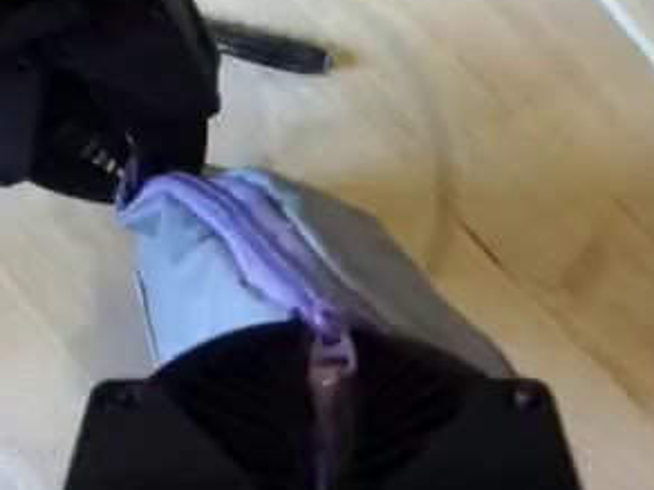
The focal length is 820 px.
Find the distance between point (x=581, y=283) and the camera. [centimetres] 39.4cm or so.
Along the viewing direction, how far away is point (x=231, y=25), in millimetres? Depth: 428mm.
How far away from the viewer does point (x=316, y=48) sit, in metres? 0.421m, roughly.
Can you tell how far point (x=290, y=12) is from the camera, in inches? I'd say 17.2in.
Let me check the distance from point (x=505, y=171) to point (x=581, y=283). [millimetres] About 67mm, straight-line.
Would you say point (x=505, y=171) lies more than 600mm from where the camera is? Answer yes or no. No.
